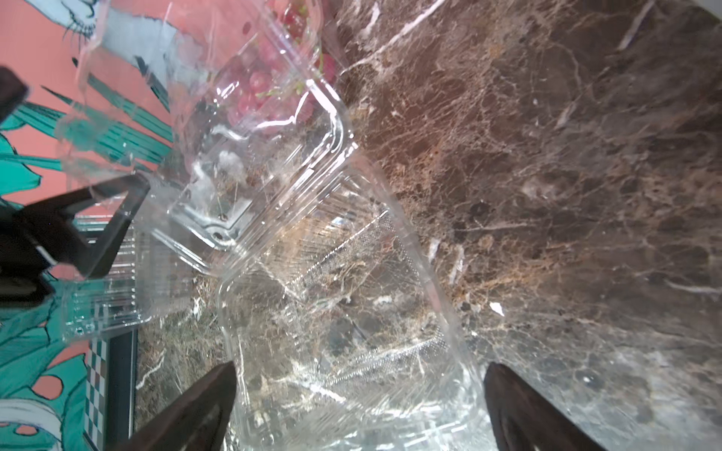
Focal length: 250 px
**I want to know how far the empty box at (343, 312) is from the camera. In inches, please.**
8.2 in.

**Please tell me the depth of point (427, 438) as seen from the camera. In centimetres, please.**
16.7 cm.

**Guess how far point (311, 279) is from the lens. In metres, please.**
0.229 m.

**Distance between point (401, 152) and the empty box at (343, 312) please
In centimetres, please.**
12.6 cm.

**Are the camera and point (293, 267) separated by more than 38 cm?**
No.

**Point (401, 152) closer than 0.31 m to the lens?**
Yes.

